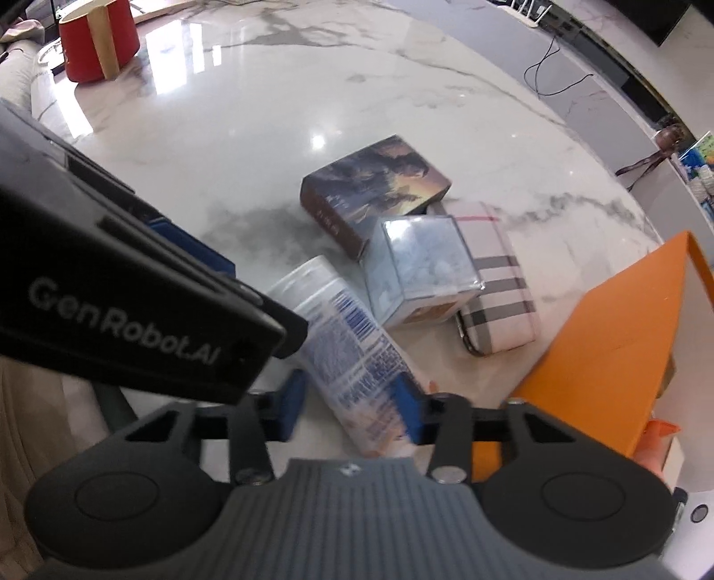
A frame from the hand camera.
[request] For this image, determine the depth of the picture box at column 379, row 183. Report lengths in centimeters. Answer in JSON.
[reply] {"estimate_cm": 19.9}
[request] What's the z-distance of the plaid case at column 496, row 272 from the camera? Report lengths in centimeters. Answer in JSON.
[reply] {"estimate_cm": 19.5}
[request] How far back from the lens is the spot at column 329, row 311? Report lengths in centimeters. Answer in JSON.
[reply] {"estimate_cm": 14.9}
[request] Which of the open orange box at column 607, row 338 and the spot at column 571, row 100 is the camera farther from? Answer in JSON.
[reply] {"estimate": "spot at column 571, row 100"}
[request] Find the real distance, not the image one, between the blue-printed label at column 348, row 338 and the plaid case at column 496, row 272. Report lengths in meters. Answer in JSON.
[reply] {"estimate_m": 0.109}
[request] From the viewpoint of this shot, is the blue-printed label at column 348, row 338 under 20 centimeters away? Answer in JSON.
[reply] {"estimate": true}
